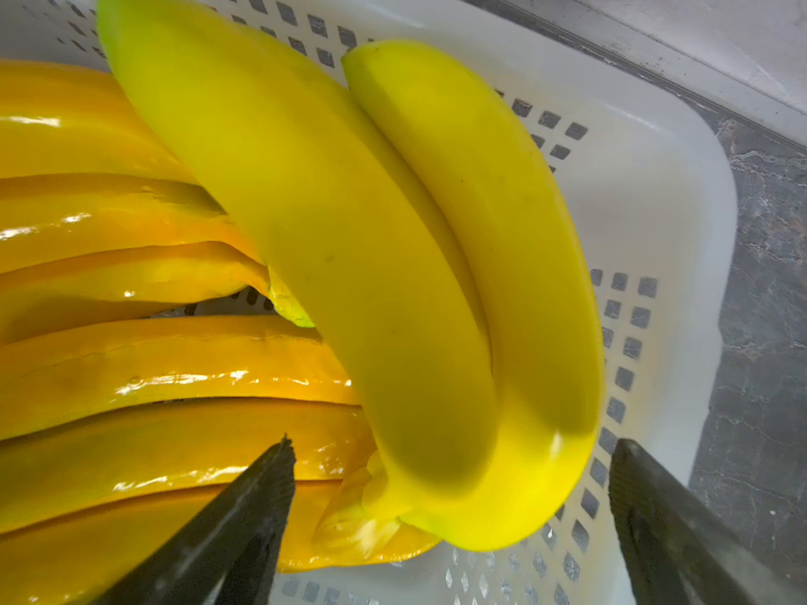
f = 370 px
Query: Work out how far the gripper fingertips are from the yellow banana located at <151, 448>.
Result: Around 129 mm.
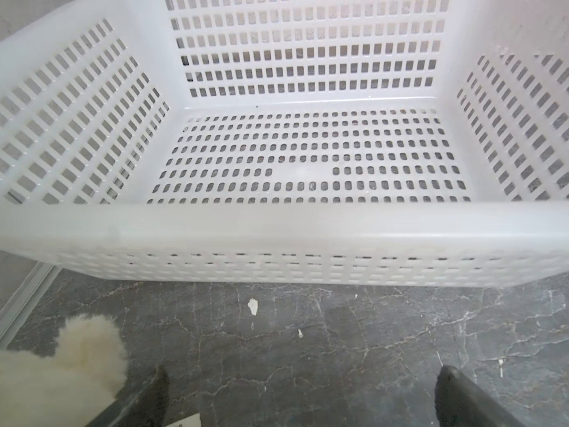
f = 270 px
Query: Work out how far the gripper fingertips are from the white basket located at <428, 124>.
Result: Around 238 mm.
